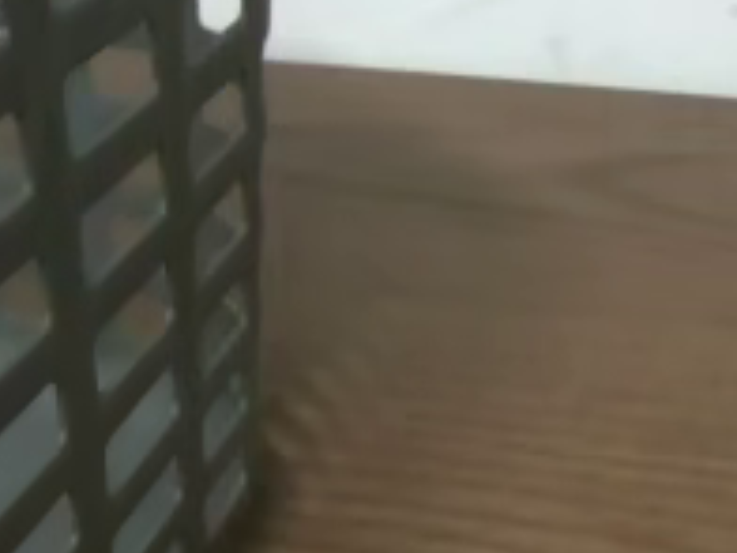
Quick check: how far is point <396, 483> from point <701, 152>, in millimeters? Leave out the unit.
246
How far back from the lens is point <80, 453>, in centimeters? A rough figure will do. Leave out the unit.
23
